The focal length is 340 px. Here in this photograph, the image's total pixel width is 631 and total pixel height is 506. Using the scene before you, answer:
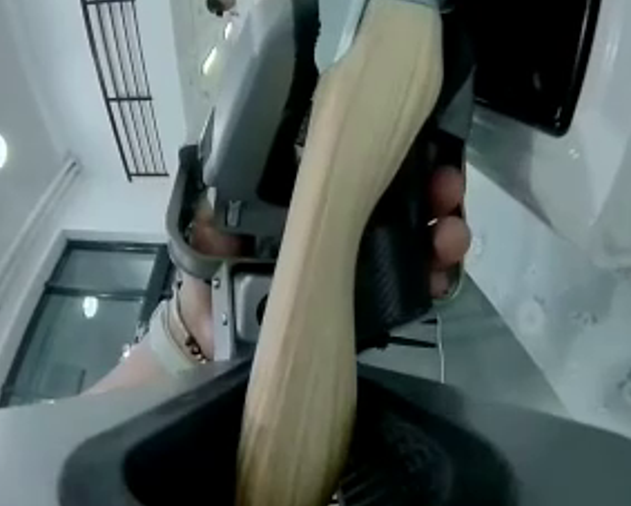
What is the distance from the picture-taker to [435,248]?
0.472 feet

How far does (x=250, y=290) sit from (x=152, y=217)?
5.891 meters

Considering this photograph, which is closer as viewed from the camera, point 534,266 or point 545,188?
point 545,188

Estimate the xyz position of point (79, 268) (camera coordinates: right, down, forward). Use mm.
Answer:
(-3934, 372, 4980)

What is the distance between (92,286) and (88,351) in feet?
3.586

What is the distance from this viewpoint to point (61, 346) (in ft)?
13.845

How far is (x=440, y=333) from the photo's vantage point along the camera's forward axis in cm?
190.2

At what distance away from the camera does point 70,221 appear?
16.445 feet

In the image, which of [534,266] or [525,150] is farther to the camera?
[534,266]

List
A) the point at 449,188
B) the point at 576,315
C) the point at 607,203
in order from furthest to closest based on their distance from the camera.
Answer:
the point at 576,315
the point at 449,188
the point at 607,203

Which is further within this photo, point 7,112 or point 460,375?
point 7,112

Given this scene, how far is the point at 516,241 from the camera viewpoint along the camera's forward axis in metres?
0.219

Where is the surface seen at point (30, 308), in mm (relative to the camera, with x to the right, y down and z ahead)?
(-4197, 976, 4137)

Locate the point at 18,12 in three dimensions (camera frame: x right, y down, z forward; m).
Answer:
(-4.495, -3.435, 3.203)

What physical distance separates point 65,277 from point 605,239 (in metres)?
6.343

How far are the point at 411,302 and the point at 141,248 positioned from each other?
6087 mm

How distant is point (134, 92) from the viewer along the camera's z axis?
178.61 inches

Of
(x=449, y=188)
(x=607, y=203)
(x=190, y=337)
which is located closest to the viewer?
(x=607, y=203)

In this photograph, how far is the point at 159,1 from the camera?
3396 mm

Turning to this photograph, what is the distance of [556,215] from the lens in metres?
0.097

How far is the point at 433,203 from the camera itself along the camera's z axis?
0.139 meters

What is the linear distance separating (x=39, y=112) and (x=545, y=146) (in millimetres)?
6938

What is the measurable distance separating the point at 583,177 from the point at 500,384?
154.6 cm
